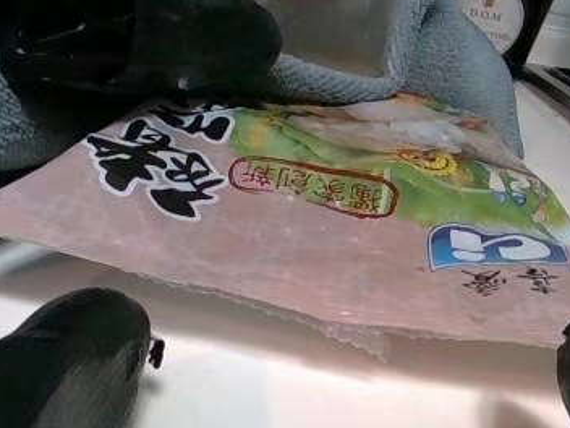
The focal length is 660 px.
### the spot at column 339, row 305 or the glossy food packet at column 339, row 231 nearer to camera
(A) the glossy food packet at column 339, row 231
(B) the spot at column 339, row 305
(B)

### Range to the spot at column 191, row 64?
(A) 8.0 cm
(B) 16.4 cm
(B)

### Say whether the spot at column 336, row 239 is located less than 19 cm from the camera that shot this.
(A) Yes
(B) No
(A)

